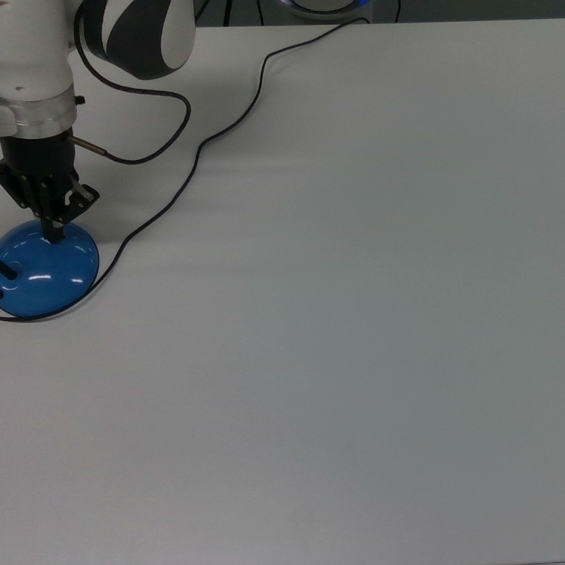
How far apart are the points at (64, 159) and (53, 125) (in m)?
0.057
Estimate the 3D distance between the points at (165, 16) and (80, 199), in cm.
24.8
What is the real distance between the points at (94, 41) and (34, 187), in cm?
20.4
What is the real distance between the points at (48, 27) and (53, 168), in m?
0.169
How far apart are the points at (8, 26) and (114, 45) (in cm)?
9.8
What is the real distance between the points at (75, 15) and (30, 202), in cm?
25.3
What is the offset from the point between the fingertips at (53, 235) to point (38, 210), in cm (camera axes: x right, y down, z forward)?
0.3, -2.6, -4.4
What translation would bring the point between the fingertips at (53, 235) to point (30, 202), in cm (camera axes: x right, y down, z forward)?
-0.9, -3.6, -4.1
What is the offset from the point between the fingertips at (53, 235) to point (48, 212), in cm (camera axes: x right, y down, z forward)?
1.6, -2.4, -4.8
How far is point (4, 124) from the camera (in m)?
0.701
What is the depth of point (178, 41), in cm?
71.1
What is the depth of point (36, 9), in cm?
63.2
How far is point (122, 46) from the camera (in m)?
0.696
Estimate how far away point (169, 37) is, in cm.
69.9
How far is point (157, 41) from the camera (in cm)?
69.4
